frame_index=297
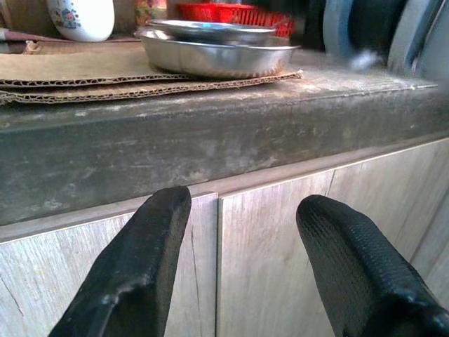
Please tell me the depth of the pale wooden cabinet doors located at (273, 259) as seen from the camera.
37.2 cm.
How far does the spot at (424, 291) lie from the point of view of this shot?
5.7 cm.
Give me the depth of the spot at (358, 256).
6.5 cm.
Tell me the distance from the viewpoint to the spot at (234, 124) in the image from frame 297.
25.0 cm.
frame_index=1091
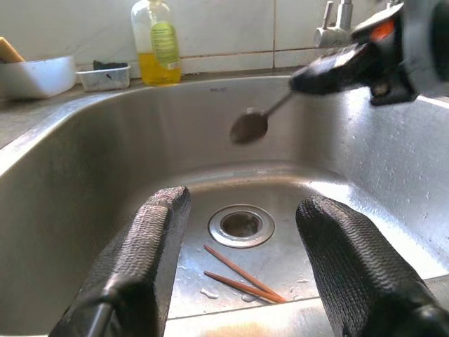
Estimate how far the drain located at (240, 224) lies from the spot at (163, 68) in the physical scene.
27.5 cm.
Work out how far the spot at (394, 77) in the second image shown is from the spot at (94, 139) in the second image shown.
34.0 cm.
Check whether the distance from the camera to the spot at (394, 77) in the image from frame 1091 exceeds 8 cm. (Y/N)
Y.
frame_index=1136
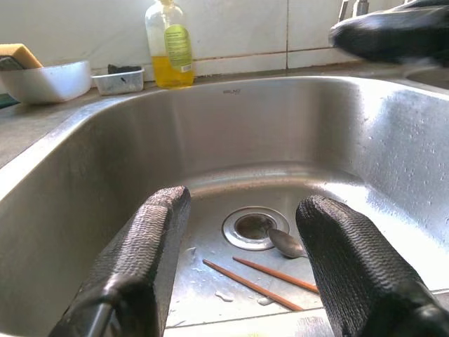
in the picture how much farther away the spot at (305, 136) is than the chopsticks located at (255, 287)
16.1 cm.
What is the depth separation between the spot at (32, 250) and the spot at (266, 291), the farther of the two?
14.5 cm.
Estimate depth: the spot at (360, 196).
46.0 cm.
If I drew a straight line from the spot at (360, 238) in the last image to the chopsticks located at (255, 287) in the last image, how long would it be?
31.2 cm.
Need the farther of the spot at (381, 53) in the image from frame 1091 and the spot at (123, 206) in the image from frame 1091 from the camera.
The spot at (123, 206) in the image from frame 1091.
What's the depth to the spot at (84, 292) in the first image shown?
5.8 cm.
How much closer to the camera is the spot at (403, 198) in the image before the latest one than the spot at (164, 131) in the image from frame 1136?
9.7 cm.
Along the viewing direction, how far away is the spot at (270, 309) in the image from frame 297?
43.8 cm.
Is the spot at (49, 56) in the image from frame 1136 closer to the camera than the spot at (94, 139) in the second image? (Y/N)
N.
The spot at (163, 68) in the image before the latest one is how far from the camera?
45.4 cm.
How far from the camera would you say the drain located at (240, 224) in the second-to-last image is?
46.1 cm.
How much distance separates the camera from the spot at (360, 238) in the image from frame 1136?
6.9 cm.
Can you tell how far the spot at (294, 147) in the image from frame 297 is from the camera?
29.5 cm.
